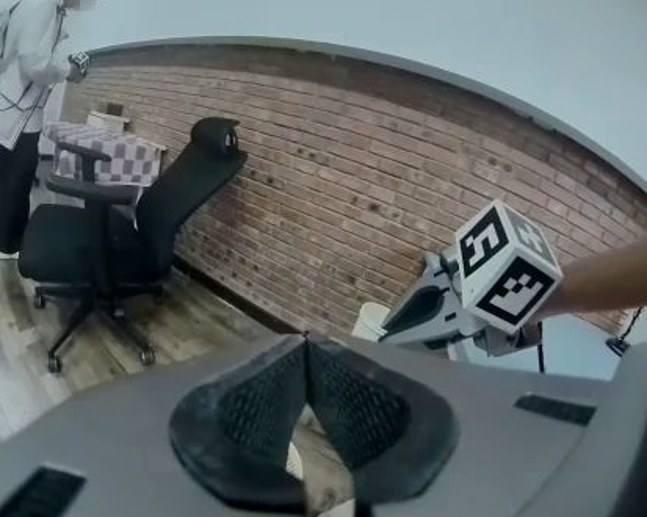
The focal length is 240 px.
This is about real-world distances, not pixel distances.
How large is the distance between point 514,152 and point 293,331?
4.349 feet

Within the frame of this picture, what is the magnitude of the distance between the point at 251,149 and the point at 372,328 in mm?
1074

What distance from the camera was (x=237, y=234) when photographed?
122.1 centimetres

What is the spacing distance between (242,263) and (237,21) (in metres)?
1.277

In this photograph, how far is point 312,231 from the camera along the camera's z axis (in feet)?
3.586

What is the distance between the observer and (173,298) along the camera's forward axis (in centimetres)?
120.2

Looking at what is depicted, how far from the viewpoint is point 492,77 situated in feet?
1.948

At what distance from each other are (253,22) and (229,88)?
36.7cm

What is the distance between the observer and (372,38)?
65.7 cm

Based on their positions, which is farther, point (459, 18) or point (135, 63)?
point (135, 63)

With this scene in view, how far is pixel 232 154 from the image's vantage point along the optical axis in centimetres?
84.3

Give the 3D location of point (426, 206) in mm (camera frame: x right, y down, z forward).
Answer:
(426, -204, 923)

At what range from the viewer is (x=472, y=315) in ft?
0.683

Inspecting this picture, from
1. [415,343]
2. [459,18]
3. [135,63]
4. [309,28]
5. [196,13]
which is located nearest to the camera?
[415,343]

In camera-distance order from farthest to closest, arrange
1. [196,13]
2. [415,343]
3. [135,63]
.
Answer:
[135,63] → [196,13] → [415,343]

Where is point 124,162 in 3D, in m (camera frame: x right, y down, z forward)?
(-1.099, -0.497, 0.978)

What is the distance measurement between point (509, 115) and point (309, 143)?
0.864 m

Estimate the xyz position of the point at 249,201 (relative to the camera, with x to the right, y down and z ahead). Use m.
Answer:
(-0.375, -0.287, 1.143)

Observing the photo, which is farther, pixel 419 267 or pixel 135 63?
pixel 135 63

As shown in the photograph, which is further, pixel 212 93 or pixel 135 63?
pixel 135 63

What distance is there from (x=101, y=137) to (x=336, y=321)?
162.1 centimetres

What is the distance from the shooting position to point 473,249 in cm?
19.6

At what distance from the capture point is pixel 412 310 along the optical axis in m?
0.283
